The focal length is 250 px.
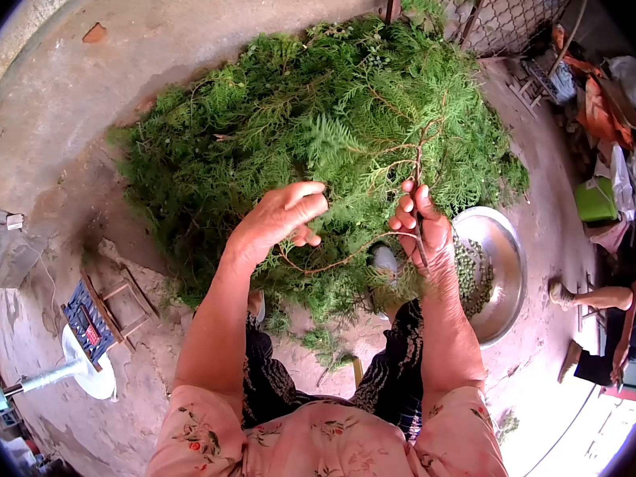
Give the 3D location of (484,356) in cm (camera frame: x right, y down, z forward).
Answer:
(69.4, 48.7, 74.6)

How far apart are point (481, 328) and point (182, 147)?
44.06 inches

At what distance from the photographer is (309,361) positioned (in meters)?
0.723

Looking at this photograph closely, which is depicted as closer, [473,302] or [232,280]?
[232,280]

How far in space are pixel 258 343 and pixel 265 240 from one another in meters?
0.214

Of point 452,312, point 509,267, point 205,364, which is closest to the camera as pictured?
point 205,364

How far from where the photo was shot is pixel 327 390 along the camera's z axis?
71.7cm

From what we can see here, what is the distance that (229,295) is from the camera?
26.7 cm

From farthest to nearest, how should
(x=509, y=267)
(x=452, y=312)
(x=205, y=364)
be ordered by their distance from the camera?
(x=509, y=267)
(x=452, y=312)
(x=205, y=364)

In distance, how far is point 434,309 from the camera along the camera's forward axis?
0.975 ft

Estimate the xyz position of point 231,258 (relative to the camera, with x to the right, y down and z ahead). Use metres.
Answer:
(-0.097, 0.023, 0.262)

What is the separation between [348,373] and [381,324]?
0.653 ft

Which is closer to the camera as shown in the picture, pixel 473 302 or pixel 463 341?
pixel 463 341

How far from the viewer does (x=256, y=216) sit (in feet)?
0.887

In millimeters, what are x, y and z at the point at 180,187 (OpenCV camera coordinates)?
(-376, -140, 585)

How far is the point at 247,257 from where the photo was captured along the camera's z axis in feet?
0.879

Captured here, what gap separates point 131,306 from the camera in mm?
708

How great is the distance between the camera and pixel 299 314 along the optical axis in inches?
29.31

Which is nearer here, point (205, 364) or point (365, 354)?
point (205, 364)

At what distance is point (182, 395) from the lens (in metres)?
0.210

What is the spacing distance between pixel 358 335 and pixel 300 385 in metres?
0.263

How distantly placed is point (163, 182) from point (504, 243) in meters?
1.165

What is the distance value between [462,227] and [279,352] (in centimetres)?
77.9
